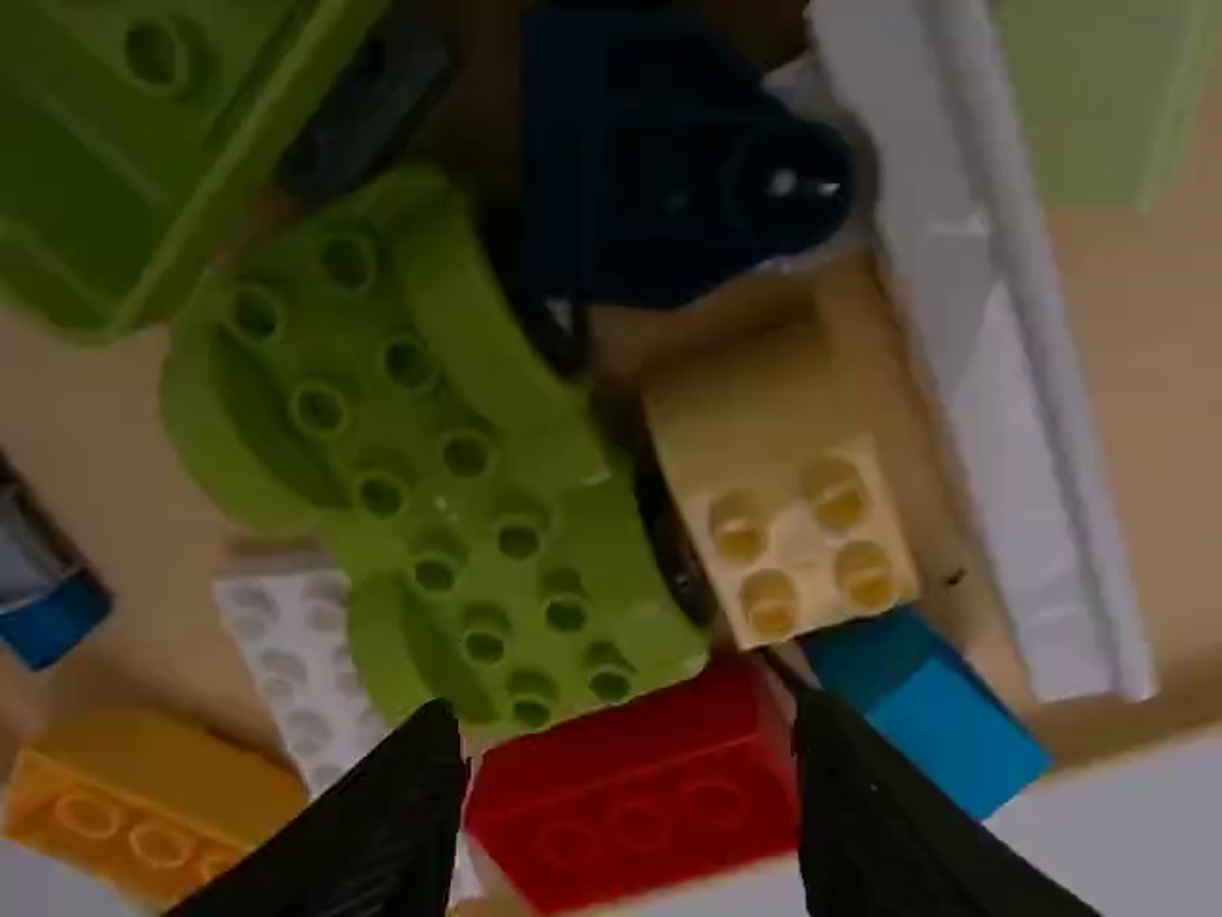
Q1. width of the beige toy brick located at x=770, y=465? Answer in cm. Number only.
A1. 3.1

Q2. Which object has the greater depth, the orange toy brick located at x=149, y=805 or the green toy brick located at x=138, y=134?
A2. orange toy brick

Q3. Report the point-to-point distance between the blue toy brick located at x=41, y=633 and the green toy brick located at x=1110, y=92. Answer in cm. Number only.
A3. 19.7

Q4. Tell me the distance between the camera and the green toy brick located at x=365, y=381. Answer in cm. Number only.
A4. 10.8

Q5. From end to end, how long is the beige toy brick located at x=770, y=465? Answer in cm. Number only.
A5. 4.8

